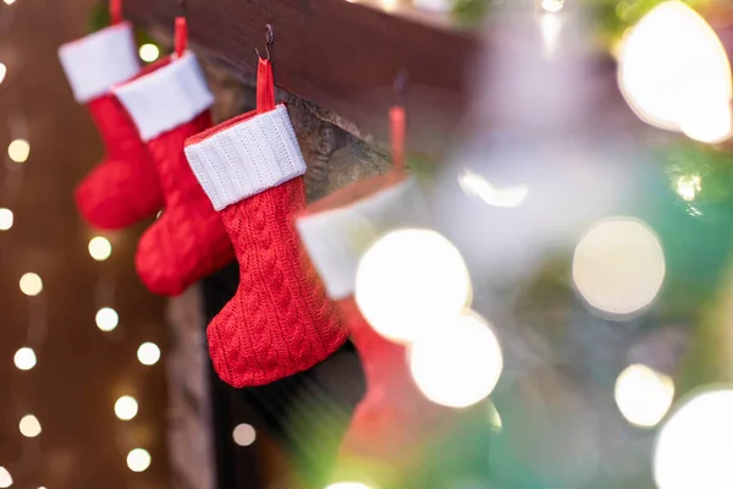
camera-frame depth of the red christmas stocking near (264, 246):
80 cm
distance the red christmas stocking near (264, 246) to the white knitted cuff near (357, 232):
12 cm
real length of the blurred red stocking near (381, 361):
24 cm
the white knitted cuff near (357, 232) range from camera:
71 cm
